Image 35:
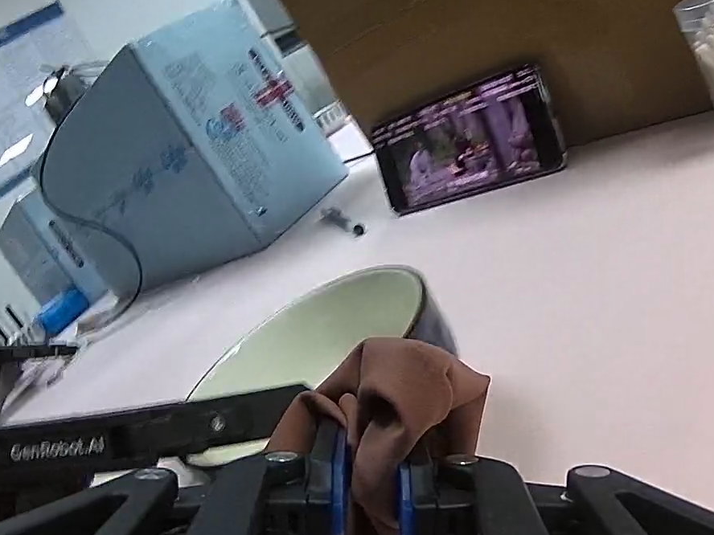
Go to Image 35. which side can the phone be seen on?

right

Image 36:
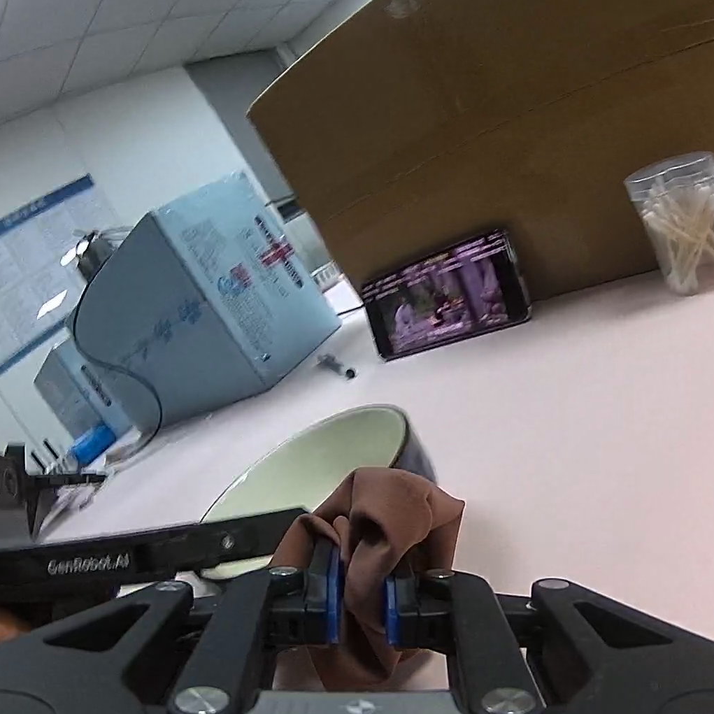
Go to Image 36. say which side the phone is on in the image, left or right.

right

